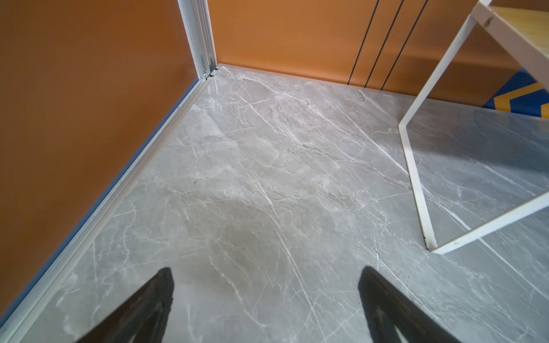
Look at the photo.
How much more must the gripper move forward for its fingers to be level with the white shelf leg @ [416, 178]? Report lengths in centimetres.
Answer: 17.3
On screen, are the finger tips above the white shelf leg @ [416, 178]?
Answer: no
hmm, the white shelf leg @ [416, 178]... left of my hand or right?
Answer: right
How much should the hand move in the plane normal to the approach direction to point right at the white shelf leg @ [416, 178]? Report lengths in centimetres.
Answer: right 21.4, then down 4.6
